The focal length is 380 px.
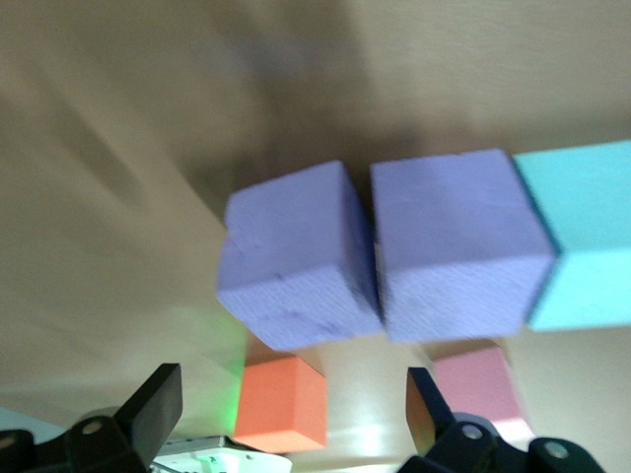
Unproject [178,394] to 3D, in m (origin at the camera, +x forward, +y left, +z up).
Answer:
(0.147, 0.054, -0.060)

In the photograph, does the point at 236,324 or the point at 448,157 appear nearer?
the point at 448,157

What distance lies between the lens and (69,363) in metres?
0.34

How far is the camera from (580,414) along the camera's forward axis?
0.46m

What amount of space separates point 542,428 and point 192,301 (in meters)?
0.50

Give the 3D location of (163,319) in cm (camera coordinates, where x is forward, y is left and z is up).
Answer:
(28.4, 11.6, -5.9)

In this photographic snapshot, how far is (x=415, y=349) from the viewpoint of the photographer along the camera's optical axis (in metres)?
0.33

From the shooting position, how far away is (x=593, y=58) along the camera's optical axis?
141 mm

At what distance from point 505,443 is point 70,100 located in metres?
0.20

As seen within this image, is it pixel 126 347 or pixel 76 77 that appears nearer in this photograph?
pixel 76 77

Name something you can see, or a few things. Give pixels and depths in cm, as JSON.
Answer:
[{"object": "blue block", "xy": [582, 237], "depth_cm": 14.2}]

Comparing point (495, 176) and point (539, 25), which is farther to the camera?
point (495, 176)

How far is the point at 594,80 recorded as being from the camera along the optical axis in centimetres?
14.7

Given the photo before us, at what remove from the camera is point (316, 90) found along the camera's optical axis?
0.15 meters

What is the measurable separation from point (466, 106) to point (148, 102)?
130mm

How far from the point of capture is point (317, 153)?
17.3 centimetres

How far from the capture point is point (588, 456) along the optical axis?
0.10 metres

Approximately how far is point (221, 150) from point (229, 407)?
35.8 centimetres
